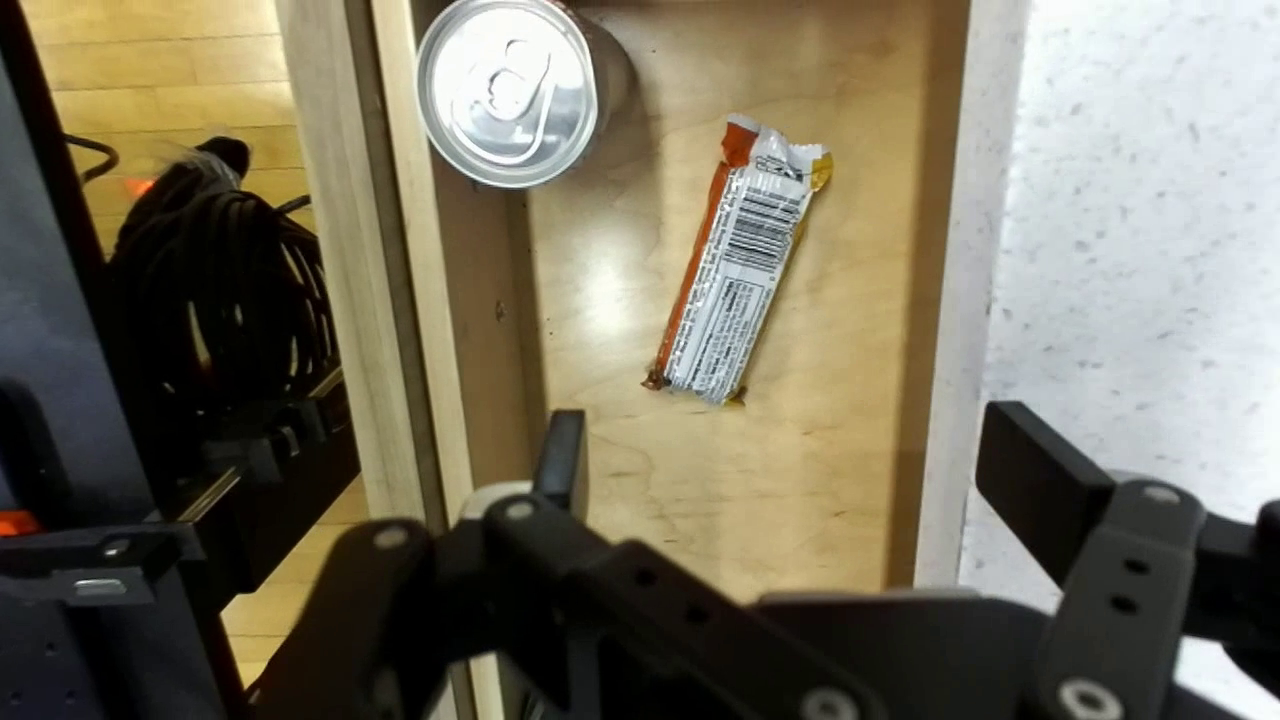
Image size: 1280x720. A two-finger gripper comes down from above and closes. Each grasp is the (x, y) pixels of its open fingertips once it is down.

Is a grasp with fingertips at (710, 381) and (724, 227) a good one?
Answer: No

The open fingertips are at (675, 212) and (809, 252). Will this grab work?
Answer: Yes

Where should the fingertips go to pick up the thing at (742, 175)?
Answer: [[667, 248], [793, 288]]

